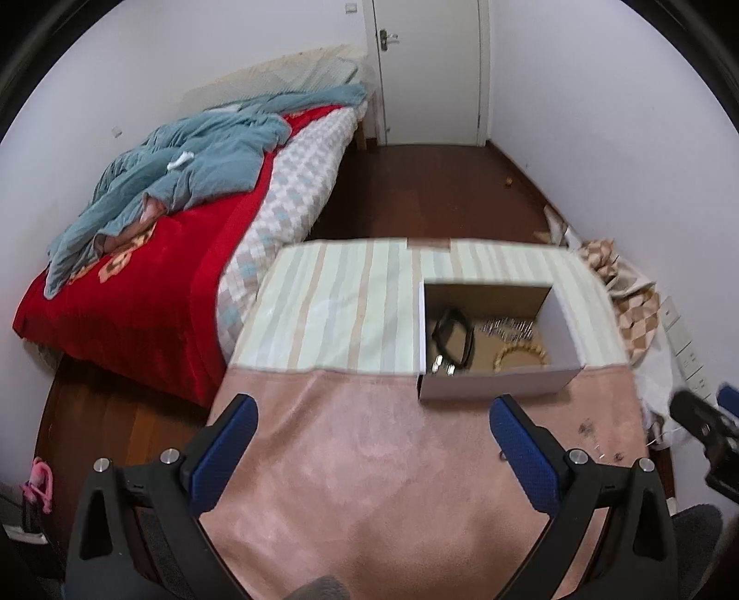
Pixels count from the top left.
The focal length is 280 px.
[INFO] distance from camera to point (558, 396): 27.7 centimeters
[INFO] camera depth of point (569, 364): 25.3 centimeters
[INFO] viewer distance to point (467, 416): 28.1 centimeters
